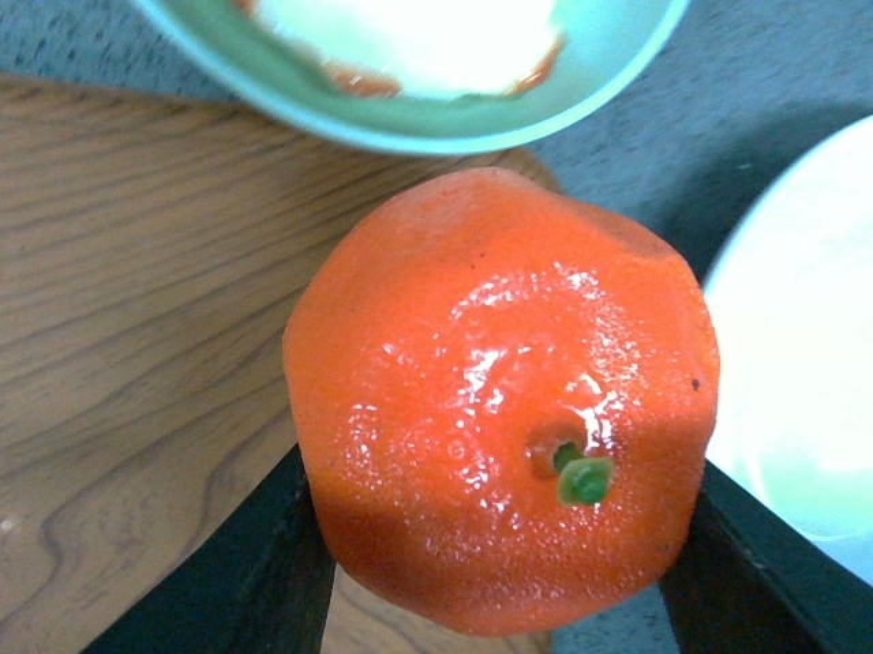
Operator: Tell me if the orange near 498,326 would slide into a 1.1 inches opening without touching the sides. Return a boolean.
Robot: false
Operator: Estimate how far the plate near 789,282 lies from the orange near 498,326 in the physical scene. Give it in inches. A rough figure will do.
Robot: 6
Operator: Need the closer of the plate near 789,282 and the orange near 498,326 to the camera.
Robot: orange
